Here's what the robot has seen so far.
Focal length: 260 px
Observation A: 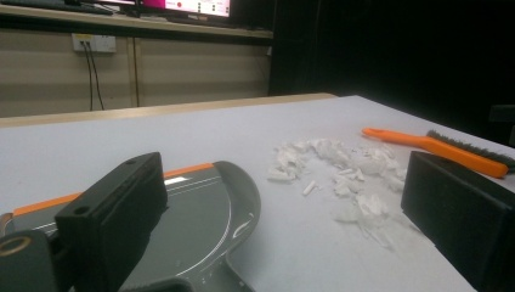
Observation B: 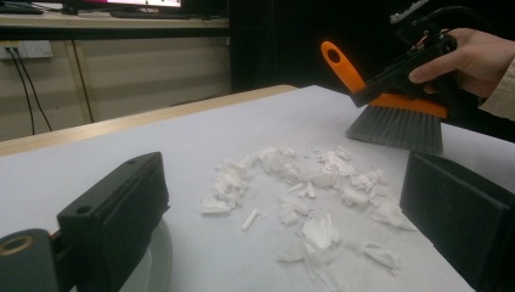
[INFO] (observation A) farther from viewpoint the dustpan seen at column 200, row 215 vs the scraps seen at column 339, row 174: the scraps
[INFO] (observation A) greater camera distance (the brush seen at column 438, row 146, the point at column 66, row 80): the point at column 66, row 80
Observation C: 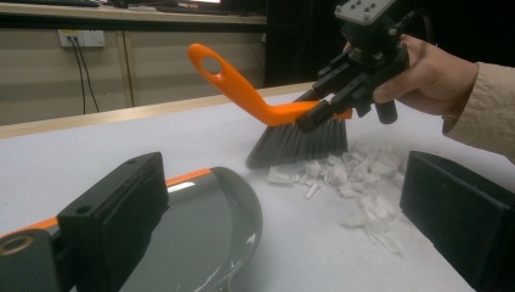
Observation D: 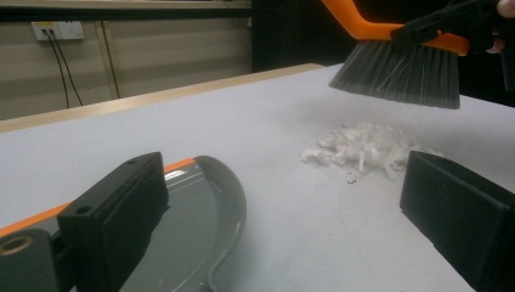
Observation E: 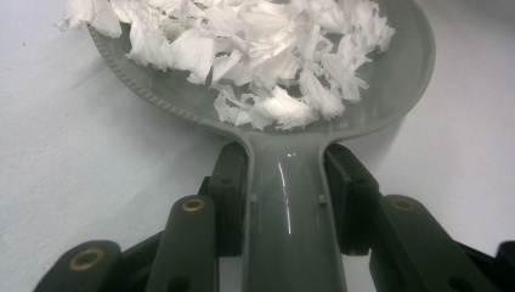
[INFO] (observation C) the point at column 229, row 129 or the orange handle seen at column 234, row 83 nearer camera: the orange handle seen at column 234, row 83
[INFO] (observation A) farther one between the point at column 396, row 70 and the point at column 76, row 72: the point at column 76, row 72
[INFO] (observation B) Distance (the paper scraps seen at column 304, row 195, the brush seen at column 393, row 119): 31.1 cm
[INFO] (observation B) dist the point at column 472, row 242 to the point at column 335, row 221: 20.2 cm
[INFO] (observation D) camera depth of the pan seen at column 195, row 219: 21.8 cm
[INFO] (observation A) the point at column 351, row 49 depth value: 124.3 cm
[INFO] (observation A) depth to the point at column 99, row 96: 128.6 cm
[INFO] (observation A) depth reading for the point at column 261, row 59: 183.0 cm
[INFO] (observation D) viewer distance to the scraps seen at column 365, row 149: 32.7 cm
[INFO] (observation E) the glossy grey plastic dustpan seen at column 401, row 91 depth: 11.4 cm
